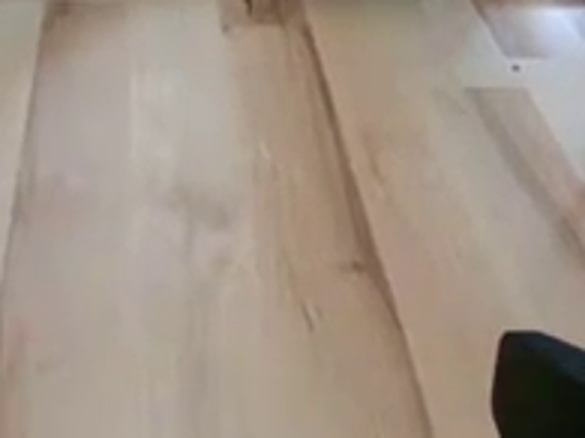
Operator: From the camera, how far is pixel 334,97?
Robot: Depth: 45.7 cm.
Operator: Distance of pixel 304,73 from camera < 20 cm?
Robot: No.
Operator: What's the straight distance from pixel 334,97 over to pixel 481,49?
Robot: Roughly 9.4 cm.
